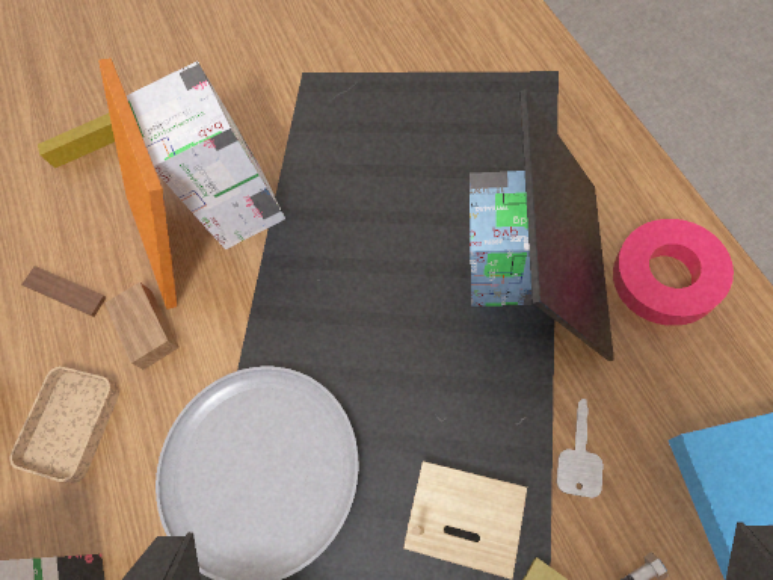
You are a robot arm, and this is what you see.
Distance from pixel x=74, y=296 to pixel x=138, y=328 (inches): 3.0
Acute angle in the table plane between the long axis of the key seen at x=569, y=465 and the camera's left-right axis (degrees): 80
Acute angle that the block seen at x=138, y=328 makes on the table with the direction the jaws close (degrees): 59
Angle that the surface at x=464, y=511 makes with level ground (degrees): 0
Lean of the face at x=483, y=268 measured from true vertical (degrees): 0
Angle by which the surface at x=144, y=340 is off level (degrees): 0
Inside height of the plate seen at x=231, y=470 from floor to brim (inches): 0.3
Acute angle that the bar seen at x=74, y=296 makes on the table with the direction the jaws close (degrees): 25
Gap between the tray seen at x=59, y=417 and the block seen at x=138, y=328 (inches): 0.8
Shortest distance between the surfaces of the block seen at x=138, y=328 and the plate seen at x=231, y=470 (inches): 1.8
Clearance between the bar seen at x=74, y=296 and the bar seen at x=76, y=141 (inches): 3.8
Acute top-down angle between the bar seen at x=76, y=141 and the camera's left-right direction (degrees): 23
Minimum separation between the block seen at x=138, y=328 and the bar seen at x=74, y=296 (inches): 0.6
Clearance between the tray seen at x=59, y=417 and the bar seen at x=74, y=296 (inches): 1.7
